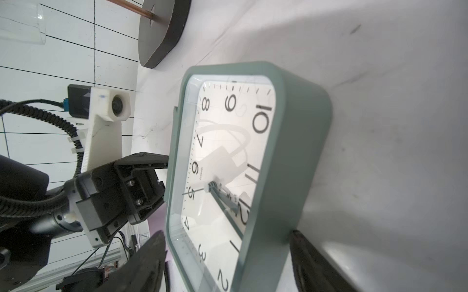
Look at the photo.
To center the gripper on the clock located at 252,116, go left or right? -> right
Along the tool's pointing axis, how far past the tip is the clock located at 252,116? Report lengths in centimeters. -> around 2.3 centimeters
